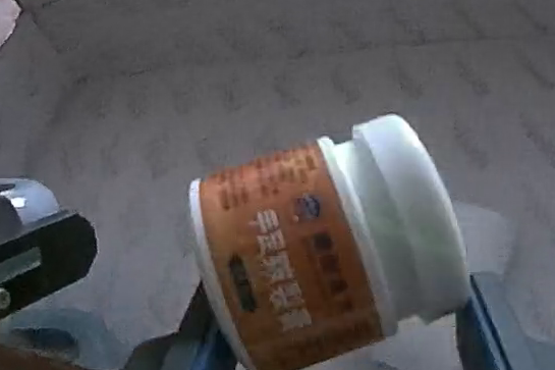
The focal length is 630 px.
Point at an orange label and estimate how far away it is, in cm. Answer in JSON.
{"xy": [293, 278], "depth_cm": 9.4}
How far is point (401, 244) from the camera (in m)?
0.096
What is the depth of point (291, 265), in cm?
9.4
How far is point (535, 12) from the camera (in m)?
0.238
